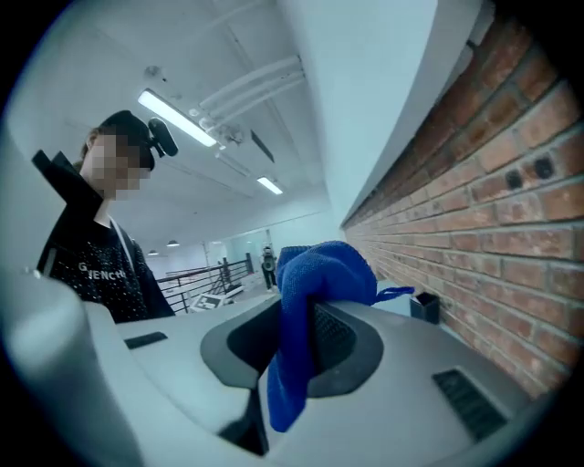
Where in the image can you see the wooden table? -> Not in view
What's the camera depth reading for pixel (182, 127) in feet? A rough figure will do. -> 4
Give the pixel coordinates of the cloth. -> (310, 275)
